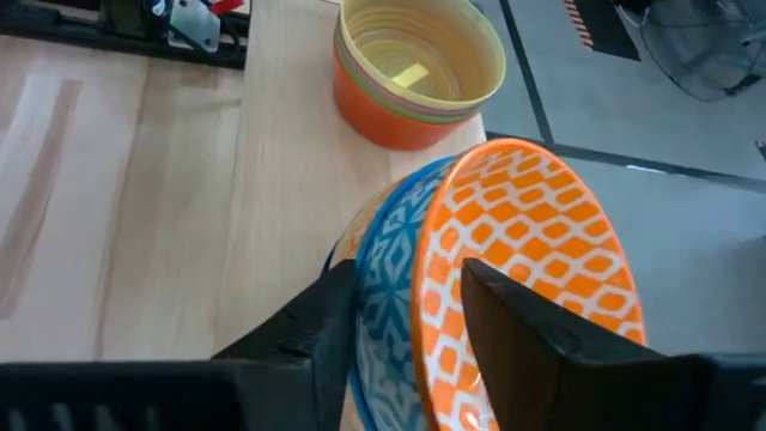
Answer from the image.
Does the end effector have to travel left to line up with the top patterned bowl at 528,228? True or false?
false
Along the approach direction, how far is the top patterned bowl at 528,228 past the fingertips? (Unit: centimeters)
~5.2 centimeters
